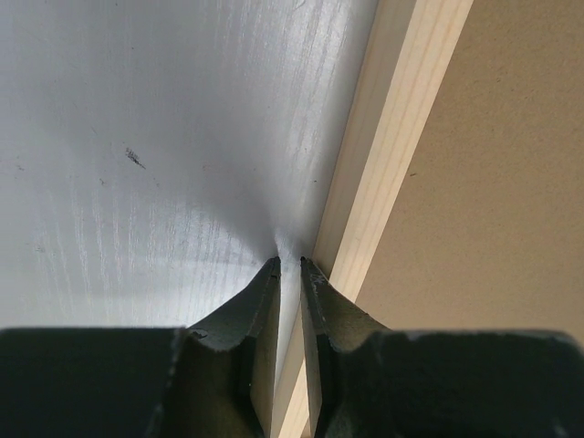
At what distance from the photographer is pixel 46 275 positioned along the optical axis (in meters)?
0.128

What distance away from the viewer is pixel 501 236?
0.527 feet

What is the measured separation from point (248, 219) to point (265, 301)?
4.3 centimetres

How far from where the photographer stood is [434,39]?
0.321ft

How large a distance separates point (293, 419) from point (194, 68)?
0.549 ft

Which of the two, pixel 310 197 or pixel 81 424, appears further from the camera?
pixel 310 197

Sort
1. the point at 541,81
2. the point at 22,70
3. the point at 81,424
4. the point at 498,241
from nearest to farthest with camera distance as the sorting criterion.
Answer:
1. the point at 81,424
2. the point at 22,70
3. the point at 541,81
4. the point at 498,241

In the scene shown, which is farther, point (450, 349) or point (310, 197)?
point (310, 197)

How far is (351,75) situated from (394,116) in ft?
0.060

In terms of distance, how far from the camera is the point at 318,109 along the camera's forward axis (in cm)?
10.8

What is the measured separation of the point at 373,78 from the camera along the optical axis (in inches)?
4.08

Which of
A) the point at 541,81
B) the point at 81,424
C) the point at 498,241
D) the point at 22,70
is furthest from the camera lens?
the point at 498,241

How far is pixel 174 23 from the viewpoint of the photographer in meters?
0.087

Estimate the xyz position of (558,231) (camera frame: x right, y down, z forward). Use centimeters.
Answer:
(13.2, 0.0, 16.6)

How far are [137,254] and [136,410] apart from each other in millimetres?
112

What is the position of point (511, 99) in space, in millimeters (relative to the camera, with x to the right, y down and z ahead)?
(78, -46, 119)

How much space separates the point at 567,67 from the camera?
11.5 centimetres

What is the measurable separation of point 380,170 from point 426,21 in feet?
0.146

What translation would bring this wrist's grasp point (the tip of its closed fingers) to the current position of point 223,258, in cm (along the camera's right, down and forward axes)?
(-2.5, -0.6, -0.9)

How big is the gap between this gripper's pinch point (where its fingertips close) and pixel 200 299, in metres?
0.039

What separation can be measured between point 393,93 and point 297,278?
86mm

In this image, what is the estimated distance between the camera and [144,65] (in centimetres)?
9.1

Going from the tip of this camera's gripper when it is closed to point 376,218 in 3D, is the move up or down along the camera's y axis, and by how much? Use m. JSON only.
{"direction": "up", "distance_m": 0.022}

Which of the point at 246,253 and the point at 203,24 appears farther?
the point at 246,253

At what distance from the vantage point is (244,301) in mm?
94

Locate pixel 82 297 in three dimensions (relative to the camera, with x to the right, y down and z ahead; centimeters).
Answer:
(-8.2, 2.6, 13.8)

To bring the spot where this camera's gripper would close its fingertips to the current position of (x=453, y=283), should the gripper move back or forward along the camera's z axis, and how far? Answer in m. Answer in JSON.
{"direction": "forward", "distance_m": 0.024}
